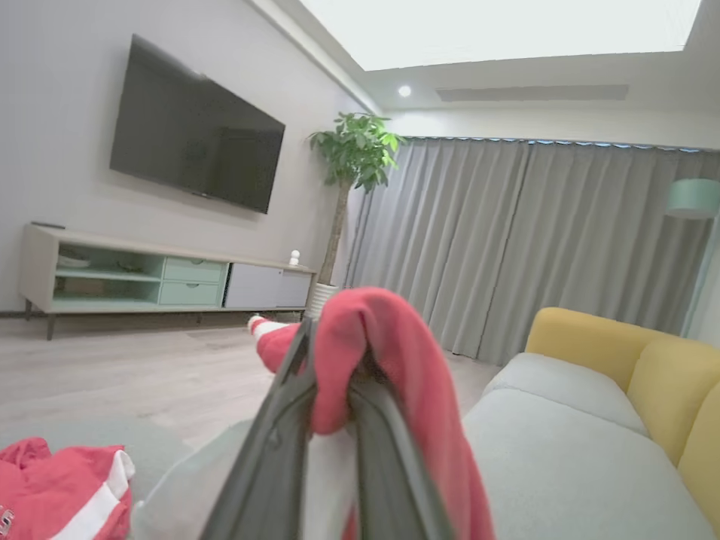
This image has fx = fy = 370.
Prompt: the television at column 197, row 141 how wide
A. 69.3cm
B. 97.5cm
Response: A

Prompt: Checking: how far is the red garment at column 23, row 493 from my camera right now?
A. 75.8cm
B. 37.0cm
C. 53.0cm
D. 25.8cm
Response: B

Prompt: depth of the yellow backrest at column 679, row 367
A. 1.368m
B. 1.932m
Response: A

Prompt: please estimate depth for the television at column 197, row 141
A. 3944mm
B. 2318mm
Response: B

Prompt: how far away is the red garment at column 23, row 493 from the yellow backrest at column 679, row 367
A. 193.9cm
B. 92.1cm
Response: A

